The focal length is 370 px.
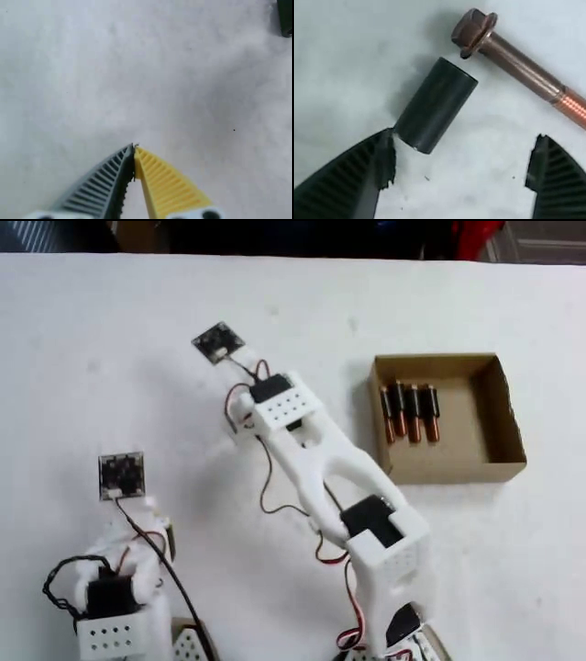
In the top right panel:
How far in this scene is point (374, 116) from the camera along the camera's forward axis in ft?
0.470

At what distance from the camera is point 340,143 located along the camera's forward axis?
0.474 feet

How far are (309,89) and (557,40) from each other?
9.6 centimetres

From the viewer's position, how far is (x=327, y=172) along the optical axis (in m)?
0.105

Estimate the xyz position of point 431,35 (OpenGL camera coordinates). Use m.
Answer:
(-0.003, 0.028, -0.139)

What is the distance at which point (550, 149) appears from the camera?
0.114 metres

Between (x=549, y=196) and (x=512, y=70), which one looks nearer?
(x=549, y=196)

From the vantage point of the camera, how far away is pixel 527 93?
0.145 metres

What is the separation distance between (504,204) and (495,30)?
68mm

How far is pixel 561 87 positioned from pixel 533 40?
21 millimetres

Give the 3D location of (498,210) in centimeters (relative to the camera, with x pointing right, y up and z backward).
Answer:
(2.3, -4.0, -15.3)

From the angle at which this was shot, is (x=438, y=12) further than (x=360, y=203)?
Yes

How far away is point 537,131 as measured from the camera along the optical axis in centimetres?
14.8

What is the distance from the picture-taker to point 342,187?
10.1 centimetres

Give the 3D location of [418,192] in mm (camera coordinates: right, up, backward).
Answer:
(-8, -33, -150)

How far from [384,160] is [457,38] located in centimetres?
5.0

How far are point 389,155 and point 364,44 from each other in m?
0.044

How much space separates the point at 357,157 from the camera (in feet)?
0.372

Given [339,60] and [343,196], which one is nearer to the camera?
[343,196]

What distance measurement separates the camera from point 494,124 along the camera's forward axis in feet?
0.480

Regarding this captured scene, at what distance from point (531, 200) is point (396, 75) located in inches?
2.84
